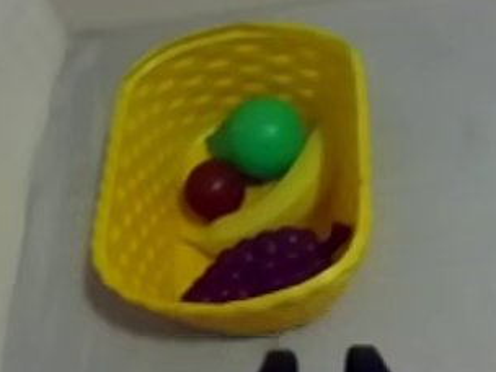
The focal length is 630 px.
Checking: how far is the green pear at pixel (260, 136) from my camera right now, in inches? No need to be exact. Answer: Roughly 20 inches
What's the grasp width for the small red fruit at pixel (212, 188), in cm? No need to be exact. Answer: Roughly 5 centimeters
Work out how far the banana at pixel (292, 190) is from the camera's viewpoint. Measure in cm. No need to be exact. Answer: Roughly 49 centimeters
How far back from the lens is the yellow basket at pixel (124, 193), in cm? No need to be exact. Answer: Roughly 47 centimeters
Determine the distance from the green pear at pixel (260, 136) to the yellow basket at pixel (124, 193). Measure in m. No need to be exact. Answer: Roughly 0.12 meters
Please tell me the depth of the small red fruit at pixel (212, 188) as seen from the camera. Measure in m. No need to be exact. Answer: Roughly 0.50 meters
